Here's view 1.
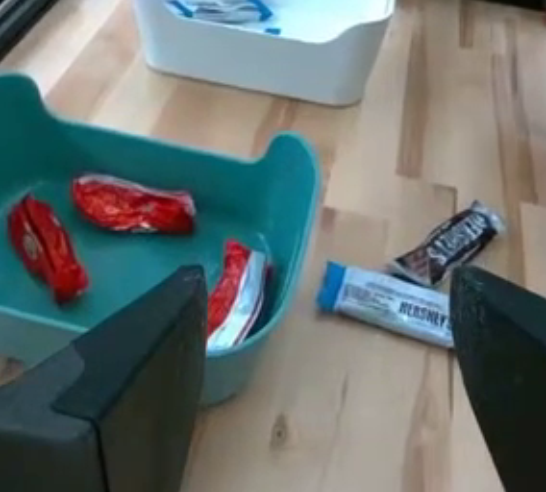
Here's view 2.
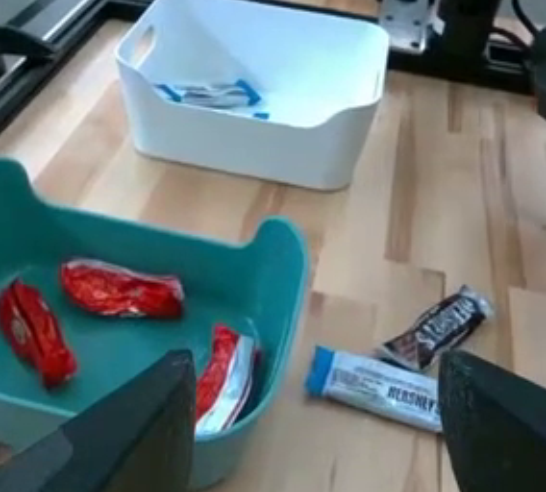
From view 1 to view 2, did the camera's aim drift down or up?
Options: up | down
up
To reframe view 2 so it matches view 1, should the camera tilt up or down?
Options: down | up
down
